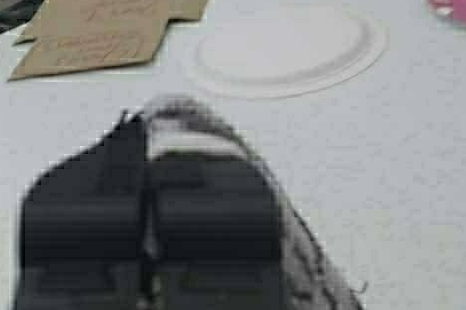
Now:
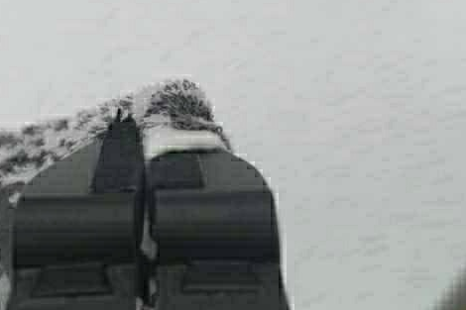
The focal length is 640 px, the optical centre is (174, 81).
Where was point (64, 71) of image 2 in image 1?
out of view
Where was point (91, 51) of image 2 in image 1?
out of view
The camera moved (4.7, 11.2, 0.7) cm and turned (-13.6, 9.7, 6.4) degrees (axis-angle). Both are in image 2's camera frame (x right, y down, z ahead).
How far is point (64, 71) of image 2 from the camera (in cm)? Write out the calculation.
Match in image 1: out of view, so can't triangulate
Depth ≈ 38.8 cm
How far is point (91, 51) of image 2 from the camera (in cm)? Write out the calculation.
Match in image 1: out of view, so can't triangulate
Depth ≈ 39.0 cm
